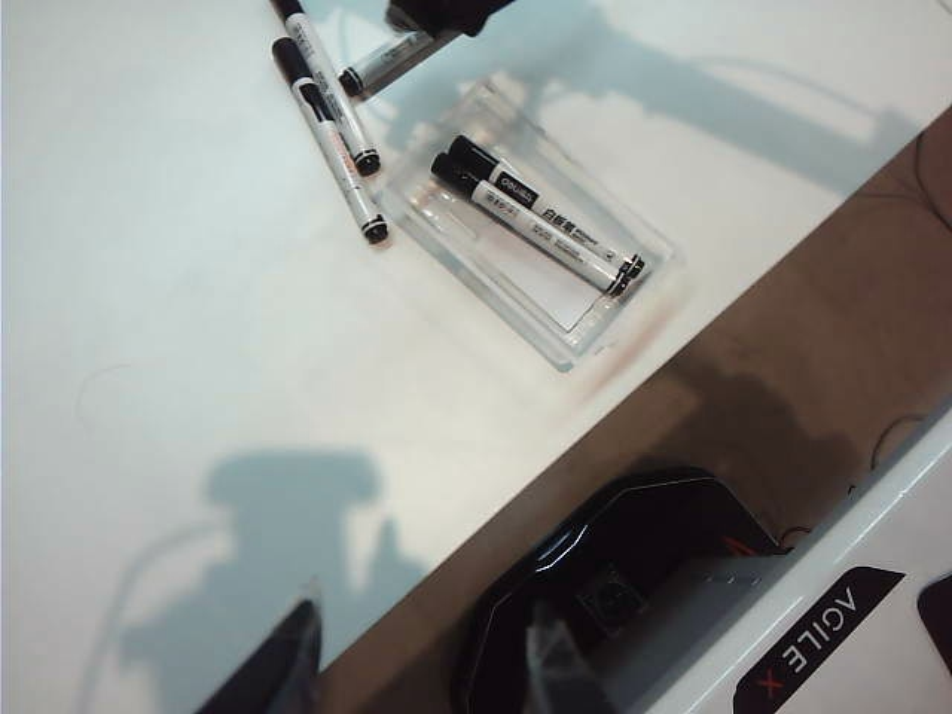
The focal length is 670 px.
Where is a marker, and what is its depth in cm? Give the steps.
Location: (286, 52)
Edge pixels: (279, 38), (380, 239)
Size in the image = sqrt((380 - 279)**2 + (239 - 38)**2) = 225 px
Real size ~ 14.6 cm
Depth = focal length * real size / size in the image = 670 * 14.6 / 225 = 43.5 cm
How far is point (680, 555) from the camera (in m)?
1.063
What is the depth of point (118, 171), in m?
0.421
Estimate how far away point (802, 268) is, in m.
1.278
